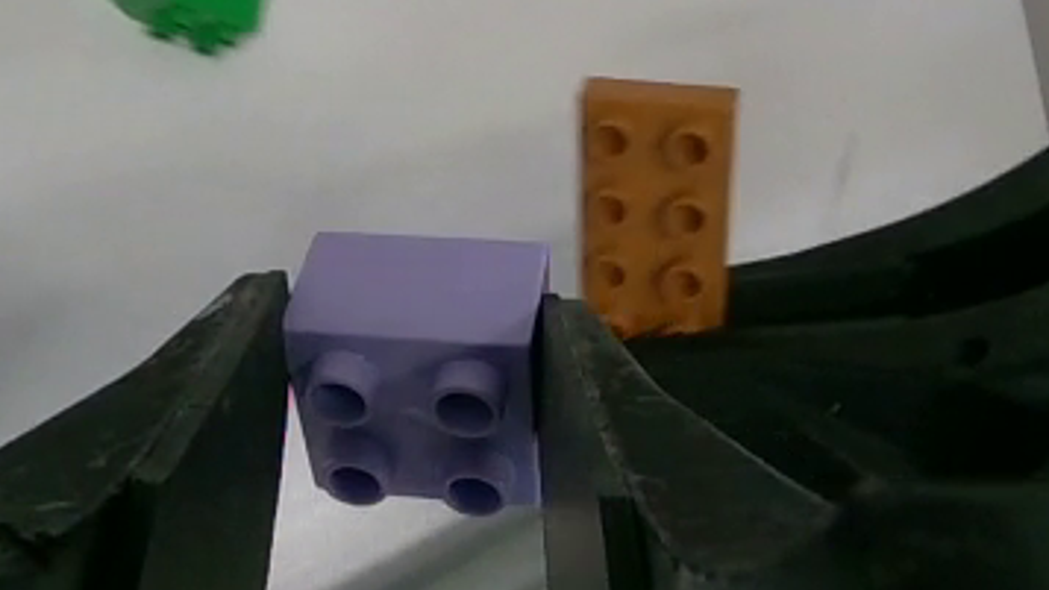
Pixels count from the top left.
### The brown lego at (656, 142) is fixed in place; which horizontal direction should the lilac brick at (409, 333) be shifted to reach it?
a) right
b) left
a

### compared to the brown lego at (656, 142), is the lilac brick at (409, 333) farther from or closer to the camera?
a) farther
b) closer
b

### Down or up in the picture: which way must the brown lego at (656, 142) go to end up at the lilac brick at (409, 333)?
a) up
b) down
b

### Is the brown lego at (656, 142) more than 2.2 inches in width?
a) No
b) Yes
a

